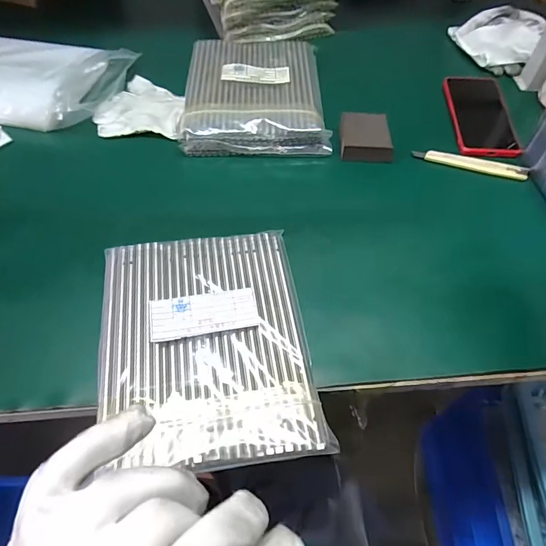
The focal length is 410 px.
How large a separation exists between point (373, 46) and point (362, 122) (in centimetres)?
26.0

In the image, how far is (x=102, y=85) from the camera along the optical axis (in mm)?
611

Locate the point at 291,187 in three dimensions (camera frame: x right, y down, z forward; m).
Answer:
(0.024, -0.111, 0.525)

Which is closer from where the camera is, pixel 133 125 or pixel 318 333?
pixel 318 333

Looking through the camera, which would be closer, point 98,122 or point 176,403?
point 176,403

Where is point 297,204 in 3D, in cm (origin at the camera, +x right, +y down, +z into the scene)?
(3.1, -8.8, 52.2)

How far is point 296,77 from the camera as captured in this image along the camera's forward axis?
55.9 cm

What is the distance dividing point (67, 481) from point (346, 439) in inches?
15.03

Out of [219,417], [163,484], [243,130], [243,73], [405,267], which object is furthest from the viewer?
[243,73]

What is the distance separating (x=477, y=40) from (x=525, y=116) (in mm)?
149

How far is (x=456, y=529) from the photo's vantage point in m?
0.817

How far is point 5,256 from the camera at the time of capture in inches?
17.02

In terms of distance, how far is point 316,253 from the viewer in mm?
445

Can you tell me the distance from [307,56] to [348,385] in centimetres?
47.4

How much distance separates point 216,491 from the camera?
0.488 metres

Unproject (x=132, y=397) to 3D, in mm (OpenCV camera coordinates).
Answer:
(-116, 103, 335)

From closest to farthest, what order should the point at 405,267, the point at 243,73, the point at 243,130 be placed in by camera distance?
the point at 405,267, the point at 243,130, the point at 243,73

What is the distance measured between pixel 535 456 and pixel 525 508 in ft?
0.305

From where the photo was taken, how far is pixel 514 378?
370mm

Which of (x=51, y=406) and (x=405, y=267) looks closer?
(x=51, y=406)

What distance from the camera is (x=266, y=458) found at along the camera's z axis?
0.320 meters

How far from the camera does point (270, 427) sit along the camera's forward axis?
0.331 m

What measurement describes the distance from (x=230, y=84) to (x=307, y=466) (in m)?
0.493
